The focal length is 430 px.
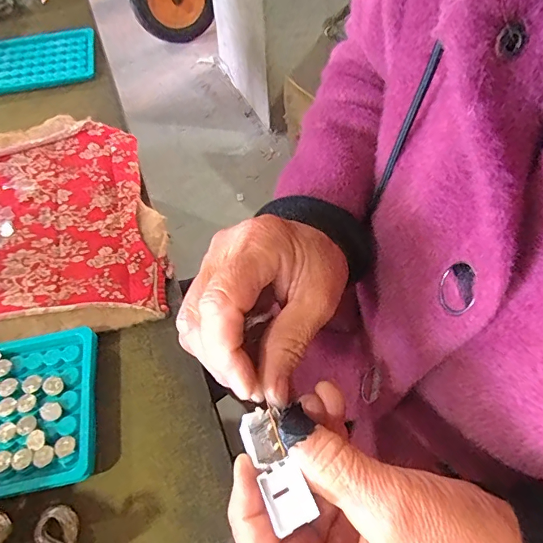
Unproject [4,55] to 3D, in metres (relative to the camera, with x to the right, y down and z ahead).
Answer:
(-0.291, -0.236, 0.490)

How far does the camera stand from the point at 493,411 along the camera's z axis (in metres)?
0.21

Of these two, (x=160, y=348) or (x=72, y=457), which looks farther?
(x=160, y=348)

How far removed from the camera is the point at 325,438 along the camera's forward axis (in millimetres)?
193

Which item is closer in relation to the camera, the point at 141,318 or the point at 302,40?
the point at 141,318

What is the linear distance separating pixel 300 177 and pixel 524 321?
6.83 inches

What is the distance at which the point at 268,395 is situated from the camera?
0.22 m

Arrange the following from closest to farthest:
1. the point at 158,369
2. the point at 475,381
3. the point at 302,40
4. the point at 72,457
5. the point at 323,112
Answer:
1. the point at 475,381
2. the point at 72,457
3. the point at 158,369
4. the point at 323,112
5. the point at 302,40

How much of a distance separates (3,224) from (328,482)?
32.5cm

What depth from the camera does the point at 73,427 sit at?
0.868ft

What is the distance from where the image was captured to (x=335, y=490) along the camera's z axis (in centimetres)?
18.1

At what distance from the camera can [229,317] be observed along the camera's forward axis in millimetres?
201

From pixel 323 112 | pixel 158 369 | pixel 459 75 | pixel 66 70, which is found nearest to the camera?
pixel 459 75

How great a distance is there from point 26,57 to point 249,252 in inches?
17.00

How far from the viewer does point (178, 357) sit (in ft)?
0.98

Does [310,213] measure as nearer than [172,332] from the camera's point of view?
Yes

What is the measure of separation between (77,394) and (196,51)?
1682mm

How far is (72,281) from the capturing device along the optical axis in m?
0.33

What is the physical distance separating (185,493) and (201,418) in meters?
0.04

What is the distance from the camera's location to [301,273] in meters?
0.23

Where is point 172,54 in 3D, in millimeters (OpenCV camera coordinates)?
(-373, -817, 1654)

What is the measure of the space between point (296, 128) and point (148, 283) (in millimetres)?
1046

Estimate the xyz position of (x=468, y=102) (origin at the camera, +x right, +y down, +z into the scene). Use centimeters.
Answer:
(7.4, -6.3, 15.9)
